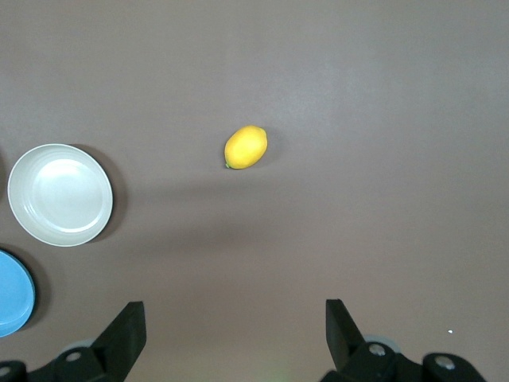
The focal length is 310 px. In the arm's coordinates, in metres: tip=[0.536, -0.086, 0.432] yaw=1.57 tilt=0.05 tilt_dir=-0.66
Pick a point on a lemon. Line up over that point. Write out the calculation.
Lemon: pixel (246, 146)
Going straight down, the gripper lands at: (256, 187)
Error right in the picture: about -0.014 m
Error up in the picture: about 0.079 m
Picture right, in the arm's axes = (cos(yaw), sin(yaw)) = (cos(1.57), sin(1.57)) = (0.001, 1.000)
Picture up, in the arm's axes = (-sin(yaw), cos(yaw)) = (-1.000, 0.001)
Move = error right * picture right + error up * picture up = -0.014 * (0.001, 1.000) + 0.079 * (-1.000, 0.001) = (-0.079, -0.014) m
New position = tip + move = (0.536, -0.086) + (-0.079, -0.014) = (0.457, -0.100) m
Distance to move = sqrt((-0.079)^2 + (-0.014)^2) = 0.080 m
Lined up to begin with (within 0.02 m)? 0.080 >= 0.02, so no
